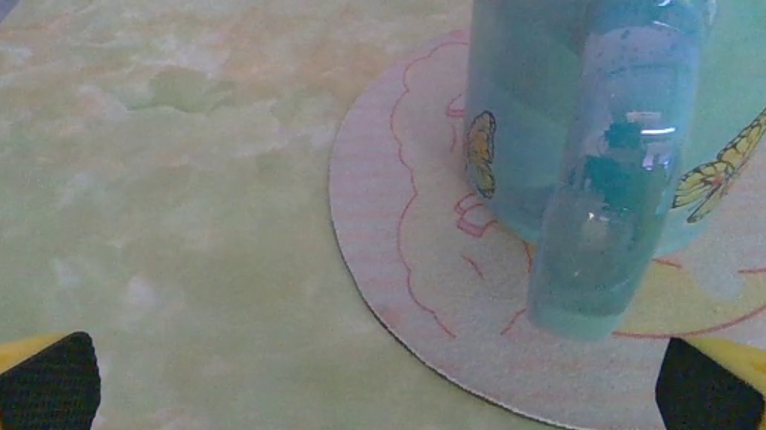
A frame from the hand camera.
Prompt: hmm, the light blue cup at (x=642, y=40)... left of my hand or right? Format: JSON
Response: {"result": "right"}

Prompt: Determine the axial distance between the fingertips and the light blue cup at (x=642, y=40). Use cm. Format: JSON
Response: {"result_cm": 2.6}

